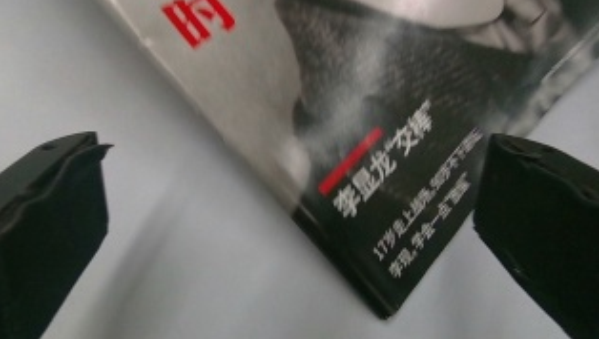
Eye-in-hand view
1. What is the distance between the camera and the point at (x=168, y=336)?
approximately 107 mm
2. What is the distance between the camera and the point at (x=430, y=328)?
approximately 121 mm
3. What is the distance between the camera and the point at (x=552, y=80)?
approximately 156 mm
